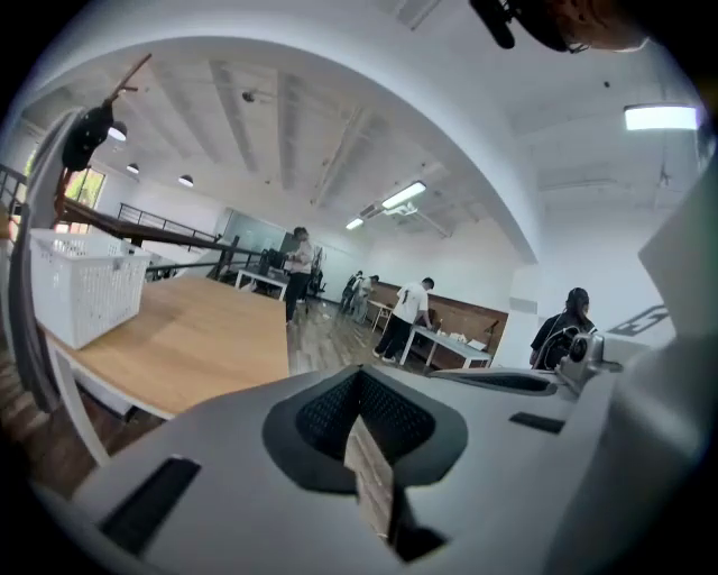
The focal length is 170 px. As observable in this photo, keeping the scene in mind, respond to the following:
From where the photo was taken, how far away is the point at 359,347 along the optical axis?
2.99 meters

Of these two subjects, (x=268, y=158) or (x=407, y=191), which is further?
(x=268, y=158)

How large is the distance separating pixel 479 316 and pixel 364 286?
317.9 centimetres

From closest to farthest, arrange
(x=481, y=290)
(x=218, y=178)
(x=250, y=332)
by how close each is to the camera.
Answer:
(x=250, y=332) < (x=481, y=290) < (x=218, y=178)

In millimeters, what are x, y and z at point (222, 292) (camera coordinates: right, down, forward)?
(-896, 58, 947)

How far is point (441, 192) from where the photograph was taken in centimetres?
269.3

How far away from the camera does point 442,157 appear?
0.95 m

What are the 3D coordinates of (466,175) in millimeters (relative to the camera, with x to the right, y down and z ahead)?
(818, -817, 1017)

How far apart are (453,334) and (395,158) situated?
10.575 ft

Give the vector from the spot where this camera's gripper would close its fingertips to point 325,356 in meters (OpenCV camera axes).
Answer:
(-0.455, 0.970, 2.133)

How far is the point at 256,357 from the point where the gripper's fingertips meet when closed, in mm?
570

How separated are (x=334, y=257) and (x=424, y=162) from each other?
416.2 cm

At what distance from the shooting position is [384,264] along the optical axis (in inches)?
214.04

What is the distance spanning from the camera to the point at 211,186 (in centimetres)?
393.4

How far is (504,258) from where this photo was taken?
2.27 meters

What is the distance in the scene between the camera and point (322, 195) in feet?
15.32

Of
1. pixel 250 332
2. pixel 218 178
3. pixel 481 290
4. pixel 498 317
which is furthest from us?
pixel 218 178

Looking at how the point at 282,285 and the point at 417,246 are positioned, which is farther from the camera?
the point at 417,246

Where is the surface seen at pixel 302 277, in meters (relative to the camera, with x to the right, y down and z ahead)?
(-0.934, -0.100, 2.766)

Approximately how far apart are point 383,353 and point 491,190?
279.3 centimetres

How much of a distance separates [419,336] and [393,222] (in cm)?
321.3

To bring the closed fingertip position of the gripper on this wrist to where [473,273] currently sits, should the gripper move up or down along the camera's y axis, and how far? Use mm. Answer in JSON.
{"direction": "up", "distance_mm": 246}

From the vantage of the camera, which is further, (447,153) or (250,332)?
(447,153)

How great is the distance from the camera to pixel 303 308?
428.6 cm

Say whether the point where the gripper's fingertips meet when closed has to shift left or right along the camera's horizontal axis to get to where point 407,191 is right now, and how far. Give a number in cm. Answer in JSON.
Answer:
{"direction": "right", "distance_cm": 82.2}

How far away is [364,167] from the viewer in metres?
3.12

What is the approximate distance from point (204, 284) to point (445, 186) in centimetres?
346.7
